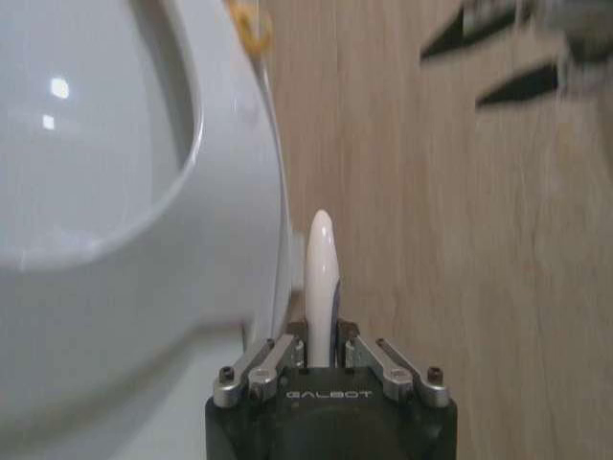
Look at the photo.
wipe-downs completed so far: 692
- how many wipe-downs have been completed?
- 692 wipe-downs
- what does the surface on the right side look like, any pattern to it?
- it's light brown with a streaky wood grain pattern.
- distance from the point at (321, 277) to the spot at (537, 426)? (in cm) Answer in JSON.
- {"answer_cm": 39.7}
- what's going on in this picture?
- a robot gripper is holding a slim white object upright next to a big white toilet-like fixture, with another gripper reaching in from the top right.
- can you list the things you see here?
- a black and silver gripper, a slim white object held in it, a big glossy white thing like a toilet, a small yellow-orange item, a second gripper with dark tips and a wood-look surface.
